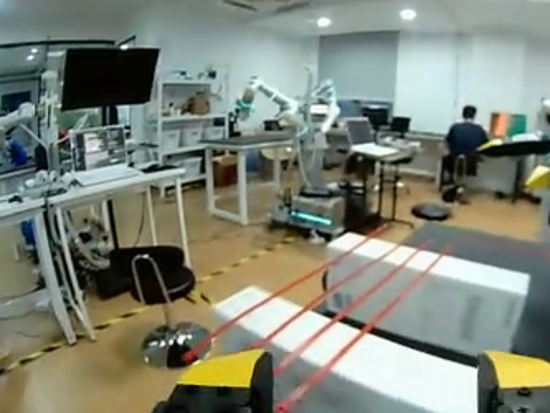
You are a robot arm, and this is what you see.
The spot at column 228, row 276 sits 235.7 cm from the camera.
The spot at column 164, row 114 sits 442.5 cm from the camera.
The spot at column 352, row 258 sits 47.2 cm from the camera.
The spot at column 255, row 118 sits 574.8 cm from the camera.
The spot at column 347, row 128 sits 258.3 cm from the camera.
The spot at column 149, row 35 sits 424.7 cm from the camera.
